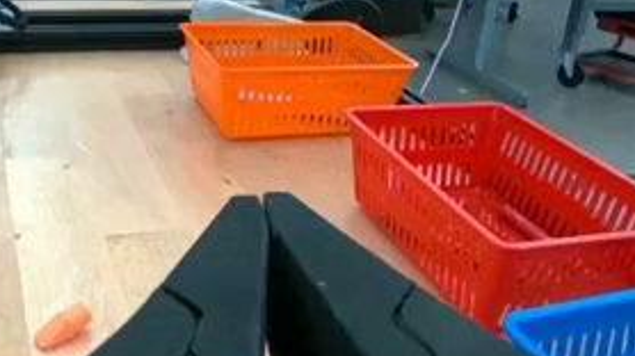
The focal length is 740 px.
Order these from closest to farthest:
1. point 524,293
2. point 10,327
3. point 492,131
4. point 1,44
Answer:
point 10,327
point 524,293
point 492,131
point 1,44

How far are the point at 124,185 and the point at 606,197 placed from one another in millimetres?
263

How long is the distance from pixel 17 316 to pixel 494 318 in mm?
214

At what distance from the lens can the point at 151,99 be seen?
1.846 feet

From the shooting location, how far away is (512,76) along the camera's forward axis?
3551 mm

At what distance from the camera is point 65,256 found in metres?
0.363

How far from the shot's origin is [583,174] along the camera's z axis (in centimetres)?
43.0

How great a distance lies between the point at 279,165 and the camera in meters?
0.494

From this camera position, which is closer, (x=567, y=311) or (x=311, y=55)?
(x=567, y=311)

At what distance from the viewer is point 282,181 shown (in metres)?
0.474

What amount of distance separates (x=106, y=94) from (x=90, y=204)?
17.2 cm

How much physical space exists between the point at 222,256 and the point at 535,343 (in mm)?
226

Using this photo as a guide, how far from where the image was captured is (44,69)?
1.940 ft

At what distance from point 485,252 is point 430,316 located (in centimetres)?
27.6

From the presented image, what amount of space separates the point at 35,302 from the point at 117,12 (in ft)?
1.455

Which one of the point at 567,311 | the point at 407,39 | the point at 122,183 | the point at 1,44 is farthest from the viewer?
the point at 407,39

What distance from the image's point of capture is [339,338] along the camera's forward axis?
0.070m

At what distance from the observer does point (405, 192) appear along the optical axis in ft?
1.297

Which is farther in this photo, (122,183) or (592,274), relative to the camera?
(122,183)

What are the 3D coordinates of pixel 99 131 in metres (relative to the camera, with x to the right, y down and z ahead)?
(-0.152, -0.032, 0.498)

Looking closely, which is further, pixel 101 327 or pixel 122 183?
pixel 122 183

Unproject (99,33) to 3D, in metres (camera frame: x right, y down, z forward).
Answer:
(-0.199, -0.132, 0.645)

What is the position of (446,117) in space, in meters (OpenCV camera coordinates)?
(0.076, -0.038, 0.473)
